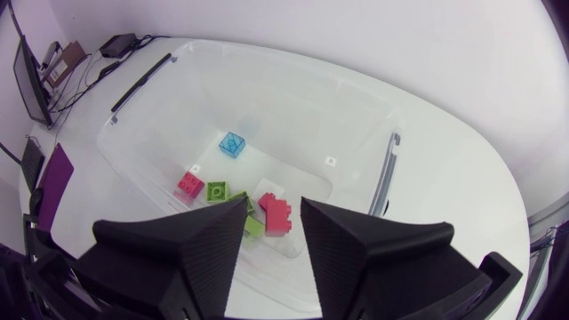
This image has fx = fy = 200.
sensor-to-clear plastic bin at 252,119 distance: 11.5 inches
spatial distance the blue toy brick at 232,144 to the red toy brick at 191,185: 3.8 inches
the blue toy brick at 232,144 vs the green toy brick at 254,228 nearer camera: the green toy brick
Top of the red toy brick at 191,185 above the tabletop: 1.0 inches
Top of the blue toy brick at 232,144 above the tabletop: 1.0 inches
